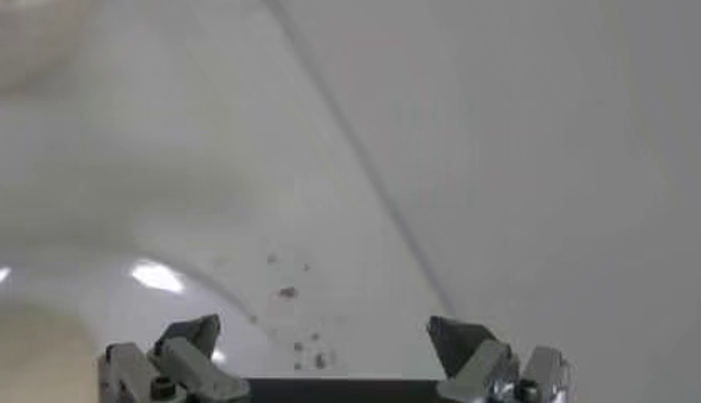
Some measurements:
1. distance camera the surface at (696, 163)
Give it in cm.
That's 37.3 centimetres.
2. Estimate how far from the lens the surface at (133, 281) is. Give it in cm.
Estimated at 32.1 centimetres.
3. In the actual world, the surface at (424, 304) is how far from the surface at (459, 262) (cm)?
About 6.0 centimetres apart.
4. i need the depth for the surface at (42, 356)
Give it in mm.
I'd estimate 287 millimetres.
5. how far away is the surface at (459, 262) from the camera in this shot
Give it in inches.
19.3 inches or so.
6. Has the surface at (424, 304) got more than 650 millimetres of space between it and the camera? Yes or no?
No.
